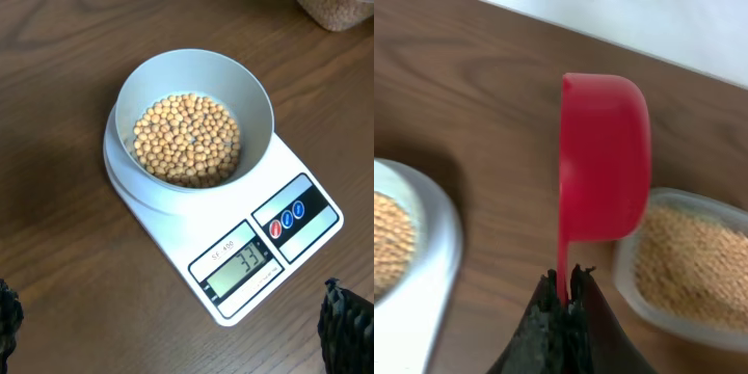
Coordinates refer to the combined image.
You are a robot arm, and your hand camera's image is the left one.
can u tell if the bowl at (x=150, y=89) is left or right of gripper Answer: left
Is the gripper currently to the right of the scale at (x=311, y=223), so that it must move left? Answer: no
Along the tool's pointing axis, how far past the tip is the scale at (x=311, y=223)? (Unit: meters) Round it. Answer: about 0.19 m
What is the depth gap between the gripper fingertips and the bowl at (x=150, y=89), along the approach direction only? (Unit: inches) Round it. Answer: about 9 in
